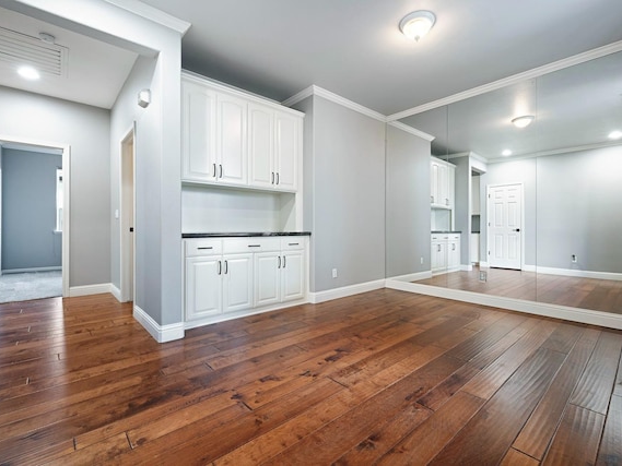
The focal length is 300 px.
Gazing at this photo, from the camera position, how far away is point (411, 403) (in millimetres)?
1569

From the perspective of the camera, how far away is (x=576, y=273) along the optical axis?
3.29 meters

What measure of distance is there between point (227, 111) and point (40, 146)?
2861 mm

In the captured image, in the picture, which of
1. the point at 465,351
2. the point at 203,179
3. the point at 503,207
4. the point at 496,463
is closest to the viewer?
the point at 496,463

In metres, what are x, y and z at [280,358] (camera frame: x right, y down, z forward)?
(-0.21, 0.91, 2.15)

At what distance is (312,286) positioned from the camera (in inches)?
147

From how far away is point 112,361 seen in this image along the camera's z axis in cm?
215

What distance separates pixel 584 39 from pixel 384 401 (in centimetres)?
354

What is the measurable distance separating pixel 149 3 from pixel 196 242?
1.93 m

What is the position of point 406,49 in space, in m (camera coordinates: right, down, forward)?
(0.93, -1.78, 2.82)

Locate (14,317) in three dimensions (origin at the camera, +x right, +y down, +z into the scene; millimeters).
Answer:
(-3094, 882, 3259)

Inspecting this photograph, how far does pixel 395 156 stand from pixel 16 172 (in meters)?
7.83

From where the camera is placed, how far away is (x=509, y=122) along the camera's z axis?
12.1 feet

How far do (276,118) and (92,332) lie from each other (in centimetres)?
287

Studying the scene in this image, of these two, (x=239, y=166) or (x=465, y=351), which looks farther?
(x=239, y=166)

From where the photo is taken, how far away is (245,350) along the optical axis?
230 centimetres

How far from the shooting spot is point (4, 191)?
649cm

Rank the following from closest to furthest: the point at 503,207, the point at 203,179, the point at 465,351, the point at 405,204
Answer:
the point at 465,351 < the point at 203,179 < the point at 503,207 < the point at 405,204

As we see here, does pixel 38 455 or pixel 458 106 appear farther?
pixel 458 106

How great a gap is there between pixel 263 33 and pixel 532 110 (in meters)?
3.11

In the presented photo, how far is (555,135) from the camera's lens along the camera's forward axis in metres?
3.27

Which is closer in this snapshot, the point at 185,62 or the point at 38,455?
the point at 38,455

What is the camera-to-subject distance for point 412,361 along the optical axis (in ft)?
6.75
